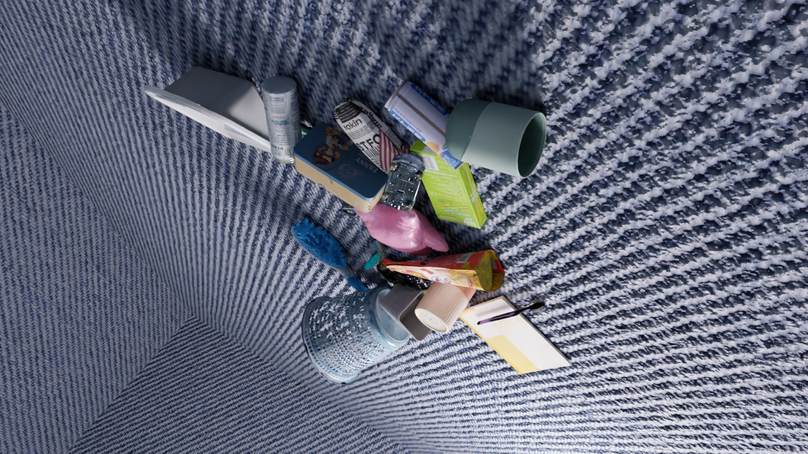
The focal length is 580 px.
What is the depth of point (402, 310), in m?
1.243
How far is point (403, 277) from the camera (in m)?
1.215
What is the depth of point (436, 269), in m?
1.026
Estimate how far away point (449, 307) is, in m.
1.117
